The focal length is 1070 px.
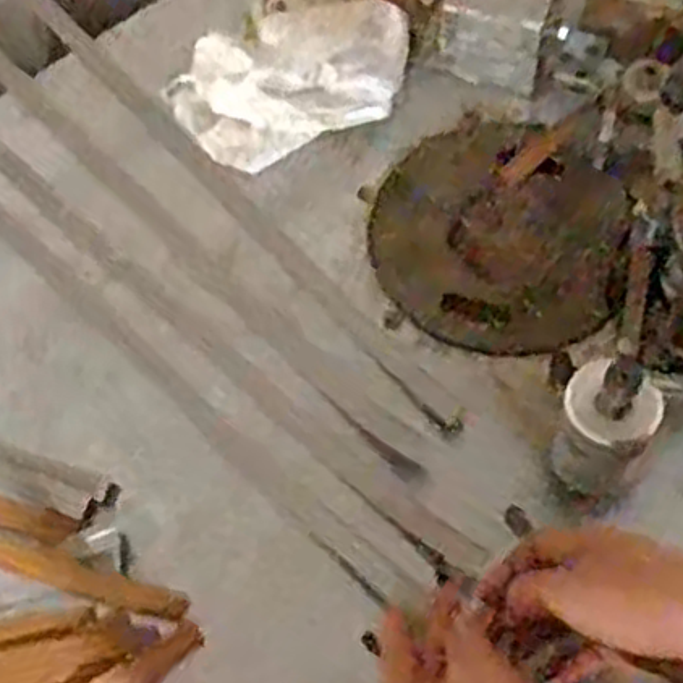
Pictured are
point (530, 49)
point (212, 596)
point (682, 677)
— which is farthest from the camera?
point (530, 49)

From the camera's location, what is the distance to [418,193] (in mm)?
791

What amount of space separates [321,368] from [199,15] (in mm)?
334

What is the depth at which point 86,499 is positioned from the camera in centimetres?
70.7

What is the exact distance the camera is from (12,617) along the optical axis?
2.217ft

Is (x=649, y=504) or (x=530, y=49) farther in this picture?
(x=530, y=49)

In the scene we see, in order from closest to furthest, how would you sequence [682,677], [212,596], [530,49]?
[682,677] < [212,596] < [530,49]

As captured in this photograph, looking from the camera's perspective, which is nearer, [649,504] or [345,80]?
[649,504]

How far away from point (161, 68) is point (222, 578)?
413 mm

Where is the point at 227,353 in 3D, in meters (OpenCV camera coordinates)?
(-0.080, 0.009, 0.749)

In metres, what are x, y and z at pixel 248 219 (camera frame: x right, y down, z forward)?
(-0.068, -0.090, 0.793)

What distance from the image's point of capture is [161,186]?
81.1 centimetres

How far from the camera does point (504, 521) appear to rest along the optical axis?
686 mm

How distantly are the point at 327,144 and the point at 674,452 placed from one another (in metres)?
0.338

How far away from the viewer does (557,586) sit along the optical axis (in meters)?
0.543

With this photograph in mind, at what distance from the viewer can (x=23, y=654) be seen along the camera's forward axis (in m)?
0.667

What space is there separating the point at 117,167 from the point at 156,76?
0.087 m

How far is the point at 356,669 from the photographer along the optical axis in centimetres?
65.4

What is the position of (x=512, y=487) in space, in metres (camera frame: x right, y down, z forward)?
(0.111, 0.096, 0.697)

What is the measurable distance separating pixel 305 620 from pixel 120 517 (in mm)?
139

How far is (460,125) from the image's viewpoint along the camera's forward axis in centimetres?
80.9

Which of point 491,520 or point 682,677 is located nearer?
point 682,677
